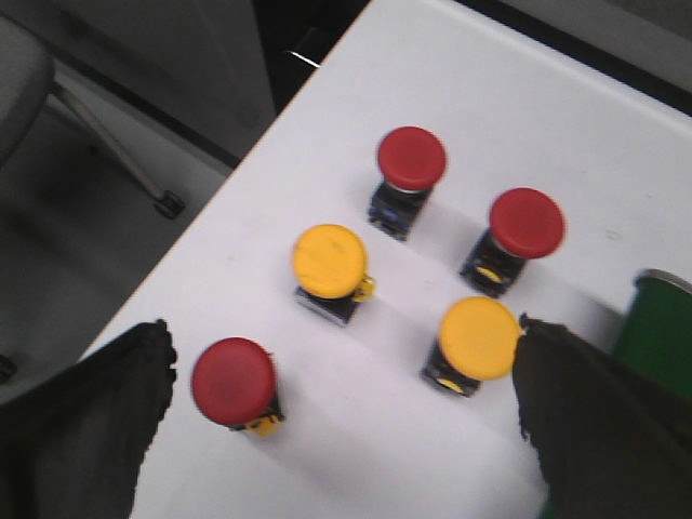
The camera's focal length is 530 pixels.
[request] Need depth of the spot at (x=3, y=414) from the camera.
A. 5 cm B. 7 cm C. 3 cm
[reply] B. 7 cm
[request] Which is further into the scene, the spot at (x=208, y=498) or the spot at (x=169, y=189)?
A. the spot at (x=169, y=189) B. the spot at (x=208, y=498)
[reply] A. the spot at (x=169, y=189)
[request] depth of the spot at (x=560, y=223)
A. 41 cm B. 27 cm
[reply] B. 27 cm
[request] Which is farther out, the spot at (x=151, y=204) or the spot at (x=132, y=466)?
A. the spot at (x=132, y=466) B. the spot at (x=151, y=204)
[reply] B. the spot at (x=151, y=204)
[request] Checking: how far is the spot at (x=325, y=341) from my camera right now?
A. 19 cm B. 32 cm
[reply] B. 32 cm
[request] how far is it the spot at (x=560, y=223) to the spot at (x=3, y=414)
A. 15 cm B. 25 cm
[reply] B. 25 cm
